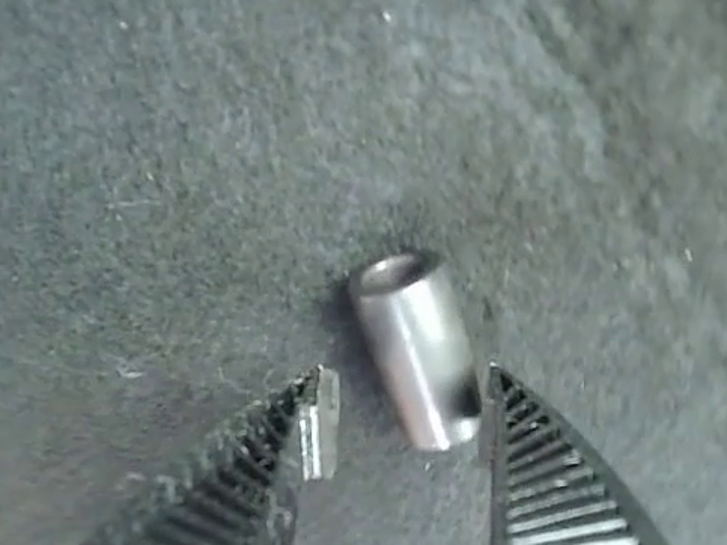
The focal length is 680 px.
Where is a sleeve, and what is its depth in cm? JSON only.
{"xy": [416, 350], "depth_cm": 11.9}
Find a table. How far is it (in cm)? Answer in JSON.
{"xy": [113, 110], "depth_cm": 12.0}
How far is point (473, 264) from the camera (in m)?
0.134
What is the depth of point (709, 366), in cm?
14.4
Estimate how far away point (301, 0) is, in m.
0.113
